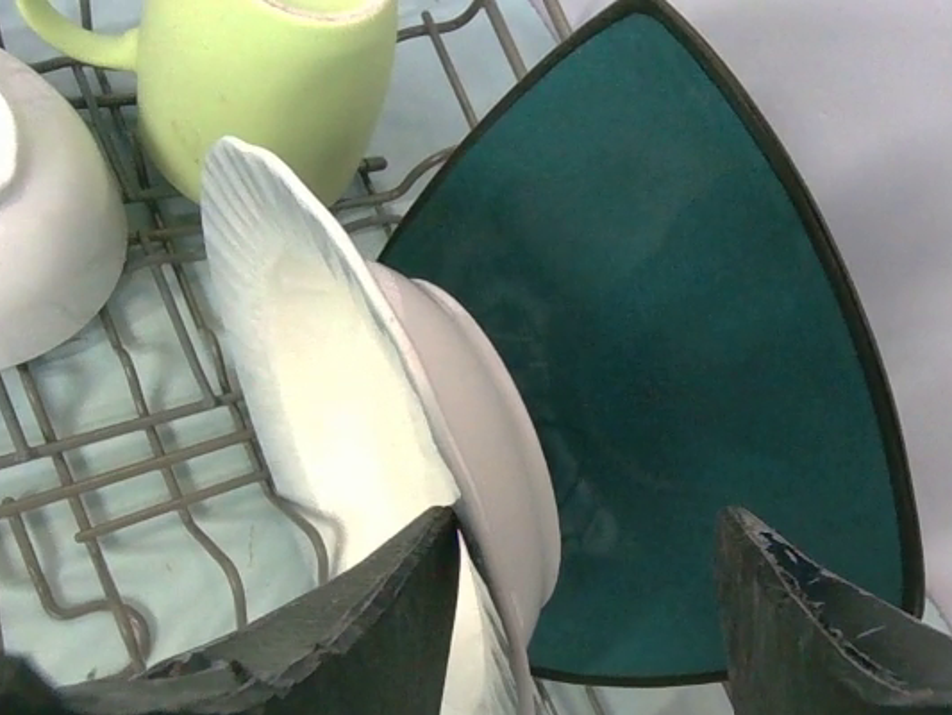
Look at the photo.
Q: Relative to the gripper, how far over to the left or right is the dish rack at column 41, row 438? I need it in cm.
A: Left 18.0 cm
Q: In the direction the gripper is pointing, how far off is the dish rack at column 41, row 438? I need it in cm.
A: 7.7 cm
